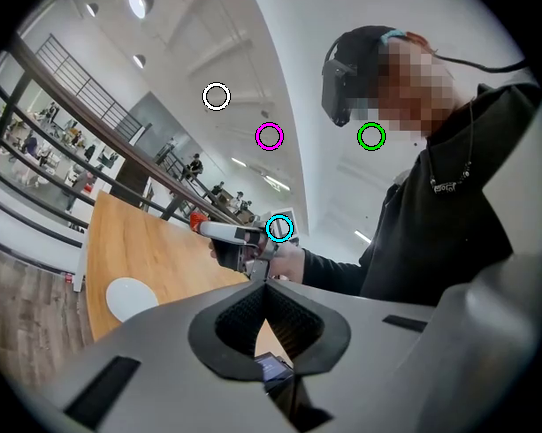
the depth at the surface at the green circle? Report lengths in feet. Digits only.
5.2
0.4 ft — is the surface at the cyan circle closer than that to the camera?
no
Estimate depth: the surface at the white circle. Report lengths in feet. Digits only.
9.9
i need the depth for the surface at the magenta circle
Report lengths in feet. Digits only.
10.5
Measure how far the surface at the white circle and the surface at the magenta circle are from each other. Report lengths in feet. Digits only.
7.1
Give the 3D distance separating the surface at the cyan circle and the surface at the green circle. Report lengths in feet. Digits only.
7.7
